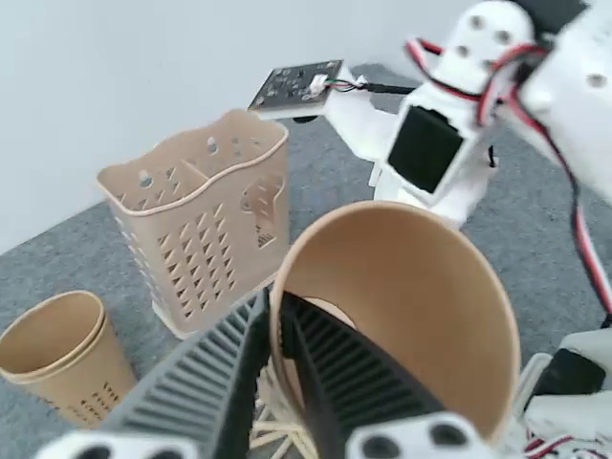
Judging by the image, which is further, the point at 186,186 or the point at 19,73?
the point at 19,73

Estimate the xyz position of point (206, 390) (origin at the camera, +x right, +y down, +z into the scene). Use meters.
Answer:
(-0.020, 0.033, 0.089)

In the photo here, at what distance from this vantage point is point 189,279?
1.176 ft

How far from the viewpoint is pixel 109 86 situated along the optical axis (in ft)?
1.662

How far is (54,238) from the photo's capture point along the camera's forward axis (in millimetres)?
514

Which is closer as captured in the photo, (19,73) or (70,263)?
(19,73)

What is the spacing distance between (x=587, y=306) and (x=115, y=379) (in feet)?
1.387

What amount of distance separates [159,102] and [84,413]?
0.389 m

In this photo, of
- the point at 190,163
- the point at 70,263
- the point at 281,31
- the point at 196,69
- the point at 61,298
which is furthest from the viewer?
the point at 281,31

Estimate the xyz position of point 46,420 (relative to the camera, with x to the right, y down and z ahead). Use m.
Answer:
(-0.211, 0.155, 0.352)

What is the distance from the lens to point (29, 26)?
42.1 centimetres

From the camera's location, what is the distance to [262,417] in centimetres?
34.4

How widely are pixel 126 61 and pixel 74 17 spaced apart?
0.071 metres

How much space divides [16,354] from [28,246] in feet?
0.776

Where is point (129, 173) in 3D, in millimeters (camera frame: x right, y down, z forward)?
(-142, -46, 353)

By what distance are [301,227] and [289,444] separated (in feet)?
0.801

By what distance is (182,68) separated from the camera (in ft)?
1.852

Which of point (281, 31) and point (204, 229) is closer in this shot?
point (204, 229)

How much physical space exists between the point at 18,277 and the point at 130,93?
0.247 meters

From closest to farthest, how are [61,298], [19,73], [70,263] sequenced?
[61,298] → [19,73] → [70,263]

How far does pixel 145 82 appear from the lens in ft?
1.763

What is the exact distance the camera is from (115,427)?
0.079 metres

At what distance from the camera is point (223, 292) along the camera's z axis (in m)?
0.399
